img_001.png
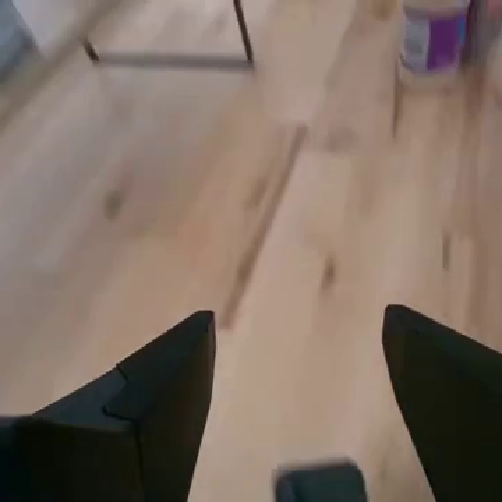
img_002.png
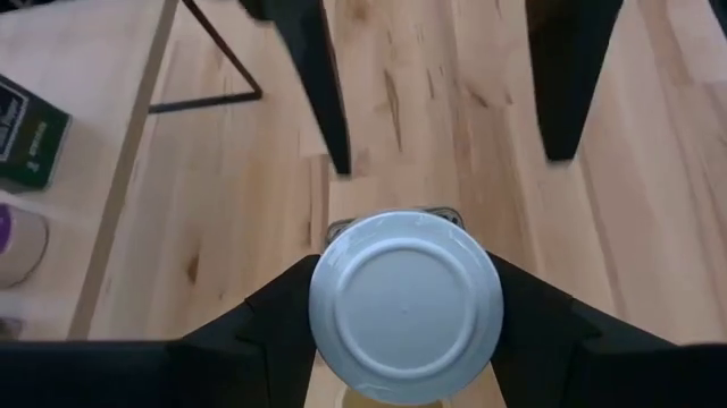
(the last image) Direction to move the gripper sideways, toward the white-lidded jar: left.
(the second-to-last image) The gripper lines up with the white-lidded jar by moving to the right.
